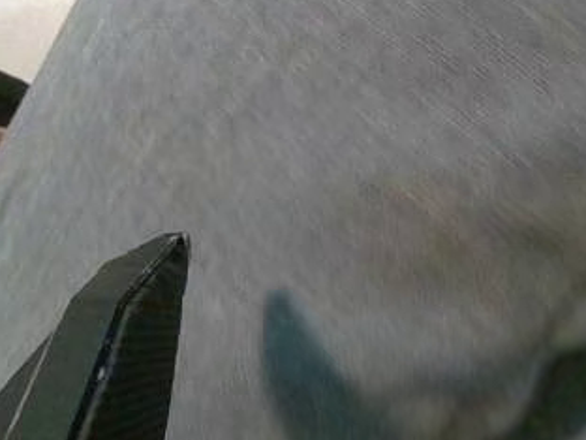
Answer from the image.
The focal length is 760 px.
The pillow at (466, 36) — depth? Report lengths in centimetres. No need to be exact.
Approximately 12 centimeters
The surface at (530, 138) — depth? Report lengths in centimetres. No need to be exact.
Approximately 12 centimeters
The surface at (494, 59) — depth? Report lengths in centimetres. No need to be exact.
Approximately 12 centimeters
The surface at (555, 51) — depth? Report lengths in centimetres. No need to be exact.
Approximately 12 centimeters
